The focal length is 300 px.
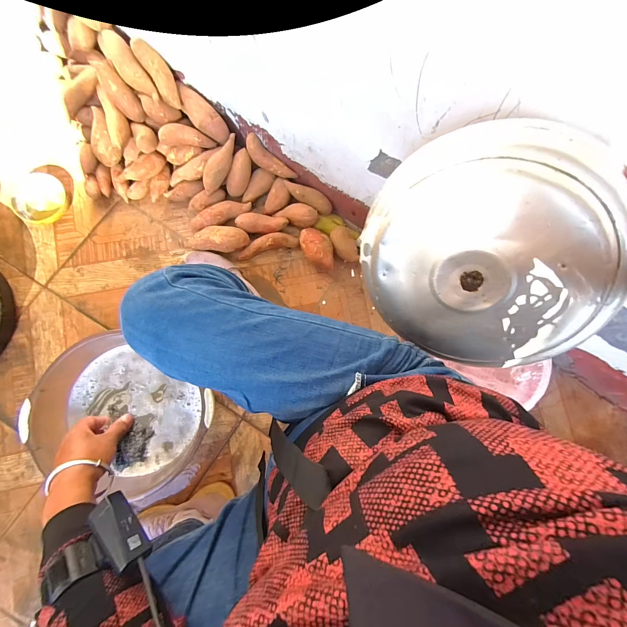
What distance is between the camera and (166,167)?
2.682 ft

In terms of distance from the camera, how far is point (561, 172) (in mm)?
315

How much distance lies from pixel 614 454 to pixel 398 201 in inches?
40.34

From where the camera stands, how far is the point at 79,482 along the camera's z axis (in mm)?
354

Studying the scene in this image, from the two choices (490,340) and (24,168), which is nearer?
(490,340)

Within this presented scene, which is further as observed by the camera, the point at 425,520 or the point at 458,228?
the point at 458,228

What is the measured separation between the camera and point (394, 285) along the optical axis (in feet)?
1.498

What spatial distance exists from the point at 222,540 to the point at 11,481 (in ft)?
2.219

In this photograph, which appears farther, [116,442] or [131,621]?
[116,442]

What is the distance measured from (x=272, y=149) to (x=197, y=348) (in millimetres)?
632

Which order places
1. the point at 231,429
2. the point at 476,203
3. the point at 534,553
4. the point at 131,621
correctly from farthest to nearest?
the point at 231,429, the point at 476,203, the point at 131,621, the point at 534,553

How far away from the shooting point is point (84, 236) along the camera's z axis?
31.67 inches

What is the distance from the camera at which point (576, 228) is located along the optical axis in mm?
323

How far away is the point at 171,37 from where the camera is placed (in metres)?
0.688

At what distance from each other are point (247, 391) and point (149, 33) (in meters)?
0.871

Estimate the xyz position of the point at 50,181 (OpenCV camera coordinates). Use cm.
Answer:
(-71.1, -35.7, 81.8)

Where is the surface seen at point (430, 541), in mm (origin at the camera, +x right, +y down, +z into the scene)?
(56, 111, 147)

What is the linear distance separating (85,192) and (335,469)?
962 millimetres

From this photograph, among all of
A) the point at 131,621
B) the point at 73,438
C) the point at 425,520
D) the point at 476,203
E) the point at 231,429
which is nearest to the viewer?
the point at 425,520

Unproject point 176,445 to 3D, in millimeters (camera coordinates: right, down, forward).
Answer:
(-308, 296, 680)

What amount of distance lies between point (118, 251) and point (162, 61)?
1.498ft

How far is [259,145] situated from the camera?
76.6 centimetres

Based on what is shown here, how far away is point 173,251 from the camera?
812 mm
